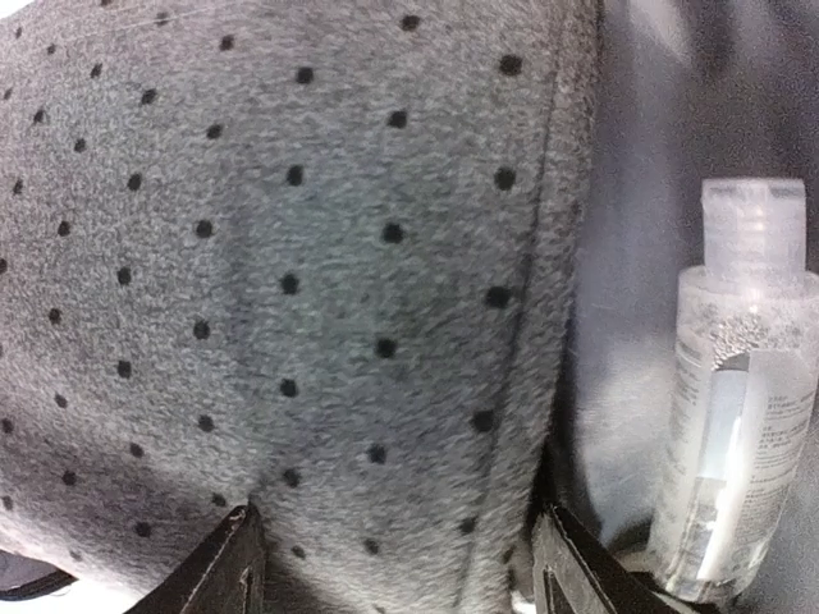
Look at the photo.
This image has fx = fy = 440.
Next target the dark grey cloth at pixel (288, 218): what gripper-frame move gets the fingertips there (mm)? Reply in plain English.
Approximately 24 mm to the left, 64 mm up and 33 mm forward.
